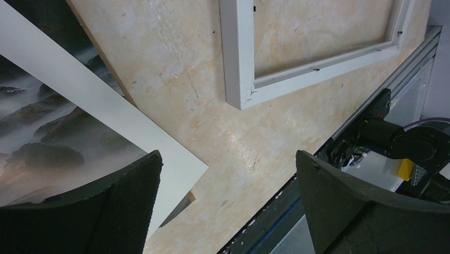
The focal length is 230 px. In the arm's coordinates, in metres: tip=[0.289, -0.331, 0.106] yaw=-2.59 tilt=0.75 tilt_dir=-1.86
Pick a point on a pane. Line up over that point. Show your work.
Pane: at (308, 30)
Spot straight below the gripper: (174, 117)
Gap right in the image ≈ 0.177 m
Gap up in the image ≈ 0.078 m
Image right, in the arm's axes = (cos(yaw), sin(yaw)) = (cos(-2.59), sin(-2.59)) = (-0.852, -0.524)
Image up, in the arm's axes = (-sin(yaw), cos(yaw)) = (0.524, -0.852)
Move = gap right × image right + gap up × image up = 0.177 × (-0.852, -0.524) + 0.078 × (0.524, -0.852) = (-0.110, -0.159) m
New position = tip + move = (0.289, -0.331) + (-0.110, -0.159) = (0.179, -0.490) m
Distance to move = √((-0.110)² + (-0.159)²) = 0.193 m
Lined up already (within 0.02 m)? 0.193 ≥ 0.02, so no
